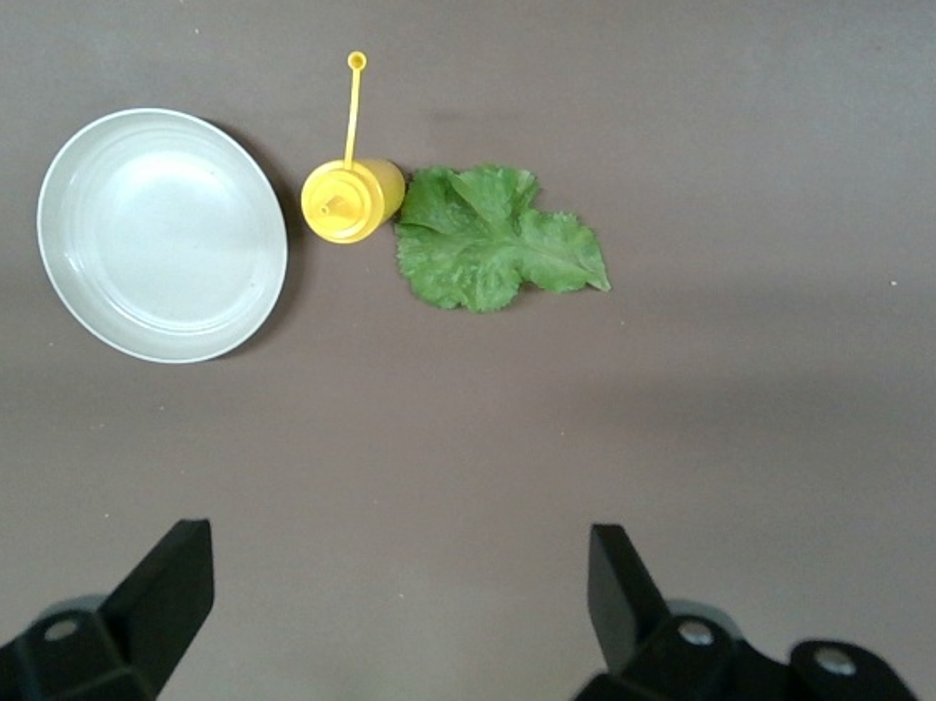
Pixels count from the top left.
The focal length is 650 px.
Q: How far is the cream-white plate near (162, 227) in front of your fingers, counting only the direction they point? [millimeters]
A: 363 mm
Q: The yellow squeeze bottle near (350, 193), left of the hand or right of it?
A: left
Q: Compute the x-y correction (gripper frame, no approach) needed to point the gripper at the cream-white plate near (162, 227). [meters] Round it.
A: 0.21 m left; 0.08 m up
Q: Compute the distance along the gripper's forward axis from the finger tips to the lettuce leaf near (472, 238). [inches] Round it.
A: 13 in
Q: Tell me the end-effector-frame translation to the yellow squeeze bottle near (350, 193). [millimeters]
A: 41 mm left; 97 mm up; 202 mm forward
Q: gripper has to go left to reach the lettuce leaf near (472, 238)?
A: no
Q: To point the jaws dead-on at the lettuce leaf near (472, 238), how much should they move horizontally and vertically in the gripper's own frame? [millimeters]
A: 32 mm right; 71 mm up
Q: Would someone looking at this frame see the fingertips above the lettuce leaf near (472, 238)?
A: no
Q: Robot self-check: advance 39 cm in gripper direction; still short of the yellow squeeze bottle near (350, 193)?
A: no
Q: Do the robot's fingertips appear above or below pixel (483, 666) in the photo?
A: above
